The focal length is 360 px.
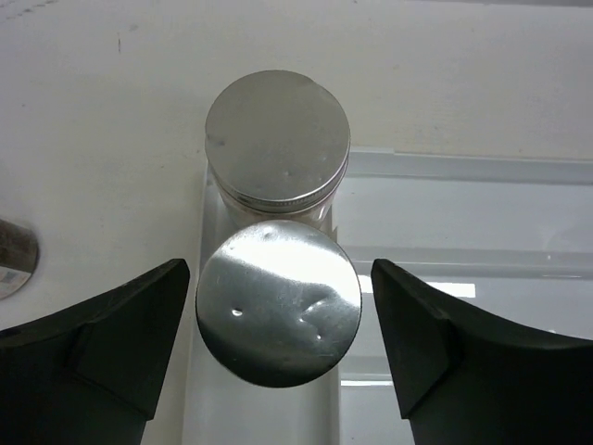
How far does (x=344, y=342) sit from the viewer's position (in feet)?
0.404

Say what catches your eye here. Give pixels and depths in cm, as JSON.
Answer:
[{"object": "silver-lidded jar", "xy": [279, 306], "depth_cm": 12.5}]

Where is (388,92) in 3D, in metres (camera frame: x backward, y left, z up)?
(-0.326, -0.090, 0.123)

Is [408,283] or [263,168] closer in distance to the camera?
[408,283]

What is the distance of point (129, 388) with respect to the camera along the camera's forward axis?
0.328ft

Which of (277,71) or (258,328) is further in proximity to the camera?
(277,71)

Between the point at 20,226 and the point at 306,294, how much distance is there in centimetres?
25.0

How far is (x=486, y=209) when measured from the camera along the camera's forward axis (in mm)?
295

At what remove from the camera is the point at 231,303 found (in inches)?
4.91

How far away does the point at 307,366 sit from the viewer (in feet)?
0.394

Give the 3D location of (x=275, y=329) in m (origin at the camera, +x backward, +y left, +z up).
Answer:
(-0.123, 0.005, -0.035)

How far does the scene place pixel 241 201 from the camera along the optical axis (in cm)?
14.3

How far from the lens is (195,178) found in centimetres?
29.7

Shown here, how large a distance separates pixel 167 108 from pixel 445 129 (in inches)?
9.65

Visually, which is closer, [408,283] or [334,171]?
[408,283]

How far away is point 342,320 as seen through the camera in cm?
12.5

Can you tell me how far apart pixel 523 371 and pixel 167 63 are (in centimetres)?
35.4

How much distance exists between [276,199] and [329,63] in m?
0.245
